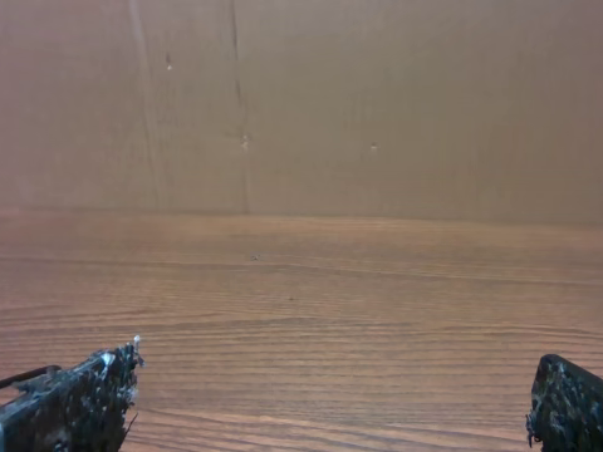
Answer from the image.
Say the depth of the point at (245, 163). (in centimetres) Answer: 63.2
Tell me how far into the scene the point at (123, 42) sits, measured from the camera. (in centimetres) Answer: 59.0
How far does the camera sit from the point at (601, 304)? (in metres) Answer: 0.406
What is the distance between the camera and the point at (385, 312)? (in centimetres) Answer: 41.5
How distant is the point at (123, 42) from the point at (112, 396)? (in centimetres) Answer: 61.5
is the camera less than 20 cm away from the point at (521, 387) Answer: no
